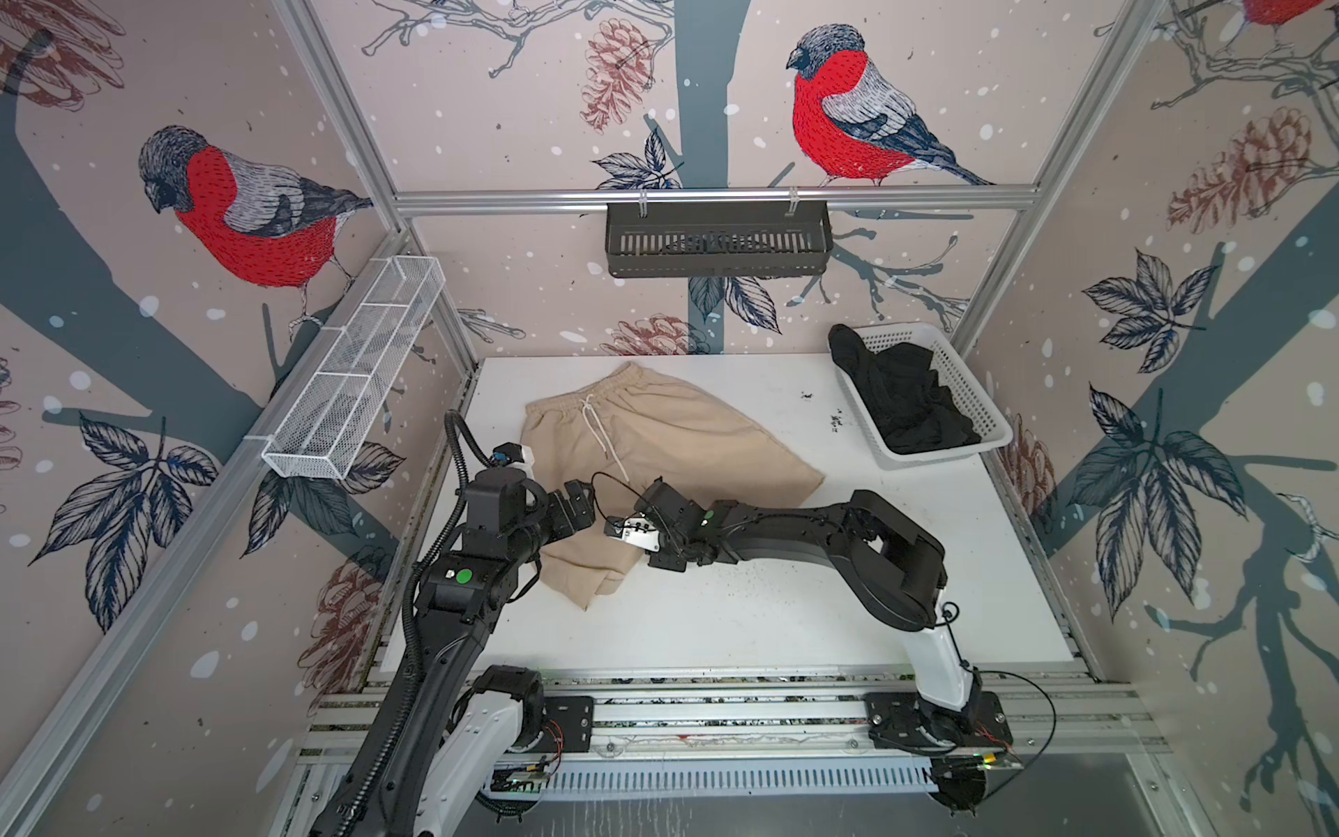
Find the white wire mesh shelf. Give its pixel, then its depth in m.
(363, 341), 0.827 m
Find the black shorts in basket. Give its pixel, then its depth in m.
(899, 385), 1.100 m
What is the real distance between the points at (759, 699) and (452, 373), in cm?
96.9
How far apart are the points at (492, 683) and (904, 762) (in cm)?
57.9
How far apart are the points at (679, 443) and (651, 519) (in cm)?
33.7
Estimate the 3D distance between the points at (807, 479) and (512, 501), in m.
0.612
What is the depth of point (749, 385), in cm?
120.0
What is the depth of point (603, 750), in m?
0.729
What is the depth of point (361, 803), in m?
0.391
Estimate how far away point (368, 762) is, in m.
0.409
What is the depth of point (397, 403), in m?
0.989
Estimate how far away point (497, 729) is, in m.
0.590
